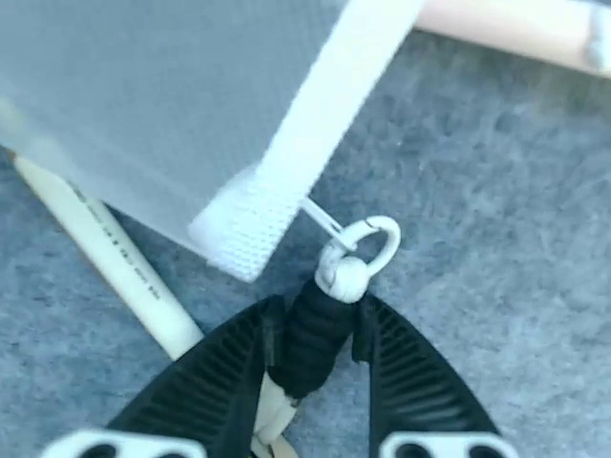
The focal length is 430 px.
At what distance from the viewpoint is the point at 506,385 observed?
0.493 feet

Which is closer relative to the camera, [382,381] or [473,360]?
[382,381]

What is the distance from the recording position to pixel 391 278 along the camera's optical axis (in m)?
0.137

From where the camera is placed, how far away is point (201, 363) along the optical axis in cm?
9.8

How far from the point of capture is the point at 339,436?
162 millimetres

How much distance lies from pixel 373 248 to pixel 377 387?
5.2cm

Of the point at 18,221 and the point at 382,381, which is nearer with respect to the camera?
the point at 382,381

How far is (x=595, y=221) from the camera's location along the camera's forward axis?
0.408ft

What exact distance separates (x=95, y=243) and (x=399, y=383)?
93 mm

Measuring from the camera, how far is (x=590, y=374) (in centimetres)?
14.5

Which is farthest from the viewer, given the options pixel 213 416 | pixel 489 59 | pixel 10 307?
pixel 10 307

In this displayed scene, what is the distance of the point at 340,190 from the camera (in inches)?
4.97

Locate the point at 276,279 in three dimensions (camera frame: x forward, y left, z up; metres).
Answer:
(0.142, 0.014, -0.016)

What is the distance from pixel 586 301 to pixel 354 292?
7.6 centimetres

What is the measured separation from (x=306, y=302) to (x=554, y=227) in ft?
0.247

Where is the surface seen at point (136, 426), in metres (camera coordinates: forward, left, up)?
(0.080, 0.033, -0.037)

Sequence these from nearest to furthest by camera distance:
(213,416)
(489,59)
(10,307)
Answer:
(213,416), (489,59), (10,307)

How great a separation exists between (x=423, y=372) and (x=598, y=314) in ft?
0.253

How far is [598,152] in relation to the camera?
0.381 feet

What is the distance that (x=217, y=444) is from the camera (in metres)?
0.078

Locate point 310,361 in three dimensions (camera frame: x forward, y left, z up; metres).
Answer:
(0.121, 0.002, -0.037)

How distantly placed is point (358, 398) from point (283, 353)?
0.047 m

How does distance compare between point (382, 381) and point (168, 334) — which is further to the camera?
point (168, 334)
